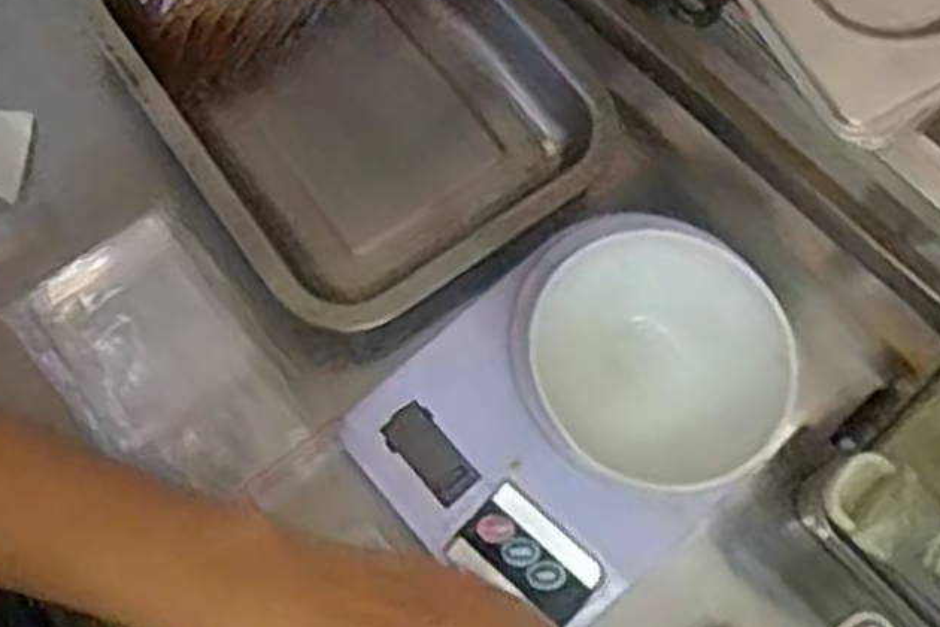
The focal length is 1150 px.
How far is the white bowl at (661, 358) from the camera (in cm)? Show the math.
Endpoints: (525, 358), (798, 358)
True span ≈ 12.1 cm
Apparent span = 798 - 525 = 273 px
Distance from the camera = focal length * true span / apparent span = 1150 * 12.1 / 273 = 51.0 cm
